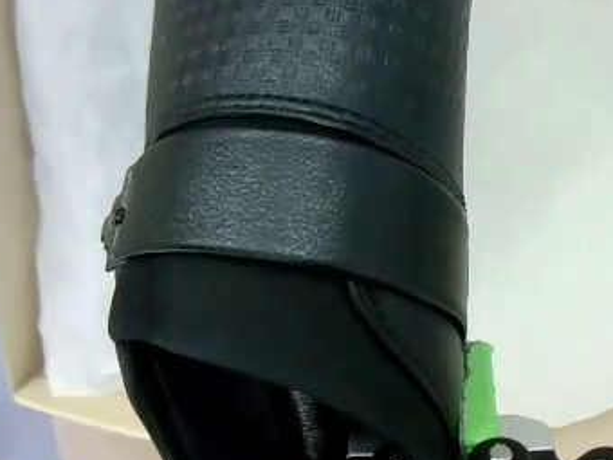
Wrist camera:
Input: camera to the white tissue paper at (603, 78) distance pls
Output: 9 inches
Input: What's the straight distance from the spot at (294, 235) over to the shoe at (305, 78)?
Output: 1 inch
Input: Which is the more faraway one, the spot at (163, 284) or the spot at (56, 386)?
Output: the spot at (56, 386)
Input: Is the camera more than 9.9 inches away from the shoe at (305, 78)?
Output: nope
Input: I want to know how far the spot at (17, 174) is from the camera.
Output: 13 inches
